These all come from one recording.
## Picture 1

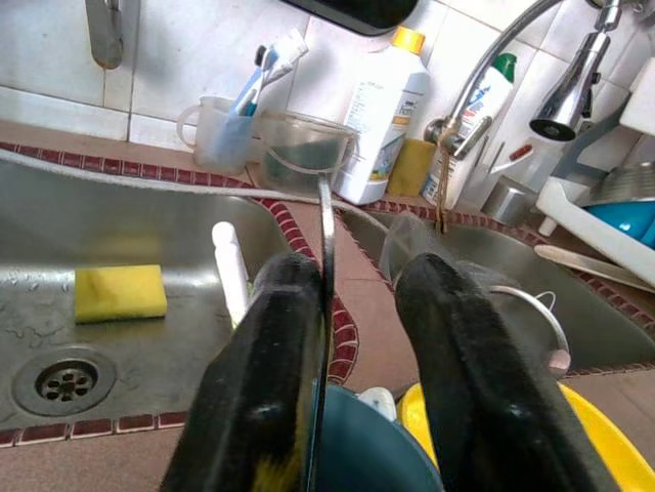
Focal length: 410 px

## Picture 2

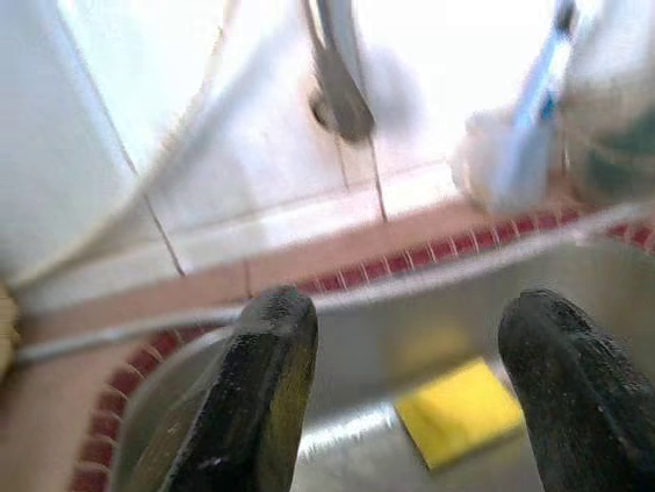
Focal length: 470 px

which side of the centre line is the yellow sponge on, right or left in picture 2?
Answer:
right
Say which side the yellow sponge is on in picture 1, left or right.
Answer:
left
